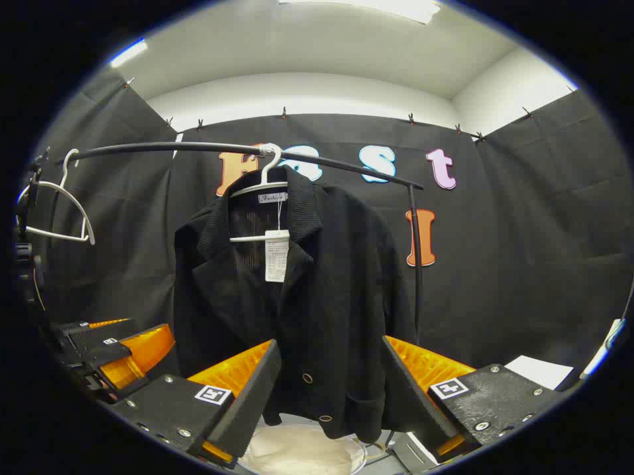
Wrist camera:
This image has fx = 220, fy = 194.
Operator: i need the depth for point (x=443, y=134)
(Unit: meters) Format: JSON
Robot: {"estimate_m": 1.016}
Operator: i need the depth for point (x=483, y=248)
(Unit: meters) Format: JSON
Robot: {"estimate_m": 0.920}
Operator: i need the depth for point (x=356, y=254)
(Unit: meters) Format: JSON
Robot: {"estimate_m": 0.307}
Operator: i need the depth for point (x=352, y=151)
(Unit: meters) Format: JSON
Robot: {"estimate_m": 1.015}
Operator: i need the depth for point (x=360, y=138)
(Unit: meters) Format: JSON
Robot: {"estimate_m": 1.031}
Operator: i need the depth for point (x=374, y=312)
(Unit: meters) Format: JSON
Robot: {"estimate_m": 0.285}
